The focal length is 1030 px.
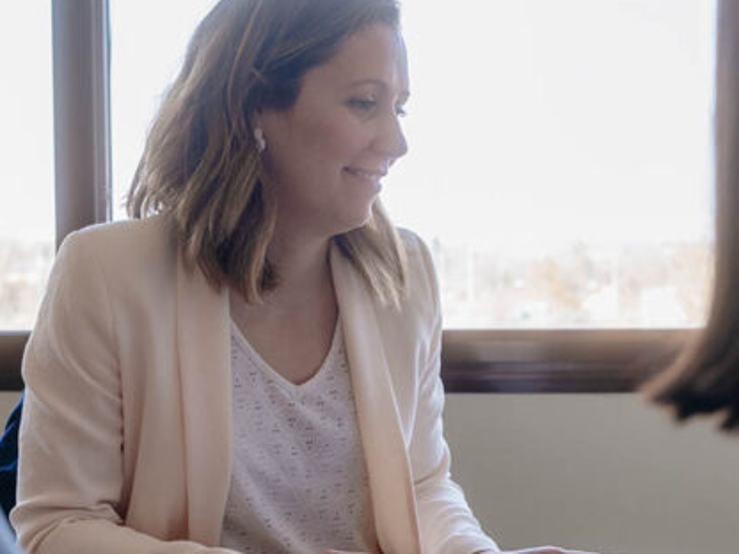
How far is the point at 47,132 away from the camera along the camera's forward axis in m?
2.41

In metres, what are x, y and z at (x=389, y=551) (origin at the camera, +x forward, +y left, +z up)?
(1.45, -0.03, -0.39)

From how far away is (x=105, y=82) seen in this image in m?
2.37

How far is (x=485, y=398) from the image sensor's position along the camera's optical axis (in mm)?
2228

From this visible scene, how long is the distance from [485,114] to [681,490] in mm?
937

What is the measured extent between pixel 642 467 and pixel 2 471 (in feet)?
4.52

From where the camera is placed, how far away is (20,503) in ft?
4.31

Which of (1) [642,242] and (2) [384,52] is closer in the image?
(2) [384,52]

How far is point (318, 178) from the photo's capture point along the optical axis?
1.60m

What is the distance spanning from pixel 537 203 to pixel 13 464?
132cm

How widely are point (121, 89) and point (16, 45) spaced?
265 mm

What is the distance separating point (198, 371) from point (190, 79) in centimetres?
50

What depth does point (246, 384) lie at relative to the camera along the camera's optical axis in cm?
149

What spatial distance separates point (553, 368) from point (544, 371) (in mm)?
21

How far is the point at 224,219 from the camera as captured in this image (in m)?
1.55

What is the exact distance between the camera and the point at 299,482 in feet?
4.88

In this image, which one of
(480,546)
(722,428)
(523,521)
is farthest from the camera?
(523,521)

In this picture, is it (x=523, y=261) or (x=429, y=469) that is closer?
(x=429, y=469)

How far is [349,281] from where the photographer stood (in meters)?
1.61

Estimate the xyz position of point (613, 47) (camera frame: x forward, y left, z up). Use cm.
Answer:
(231, -55, 52)

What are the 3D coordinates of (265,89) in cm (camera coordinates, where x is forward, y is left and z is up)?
(161, 16, 29)

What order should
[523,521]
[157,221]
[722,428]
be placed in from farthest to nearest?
[523,521] > [157,221] > [722,428]

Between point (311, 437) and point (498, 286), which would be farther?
point (498, 286)
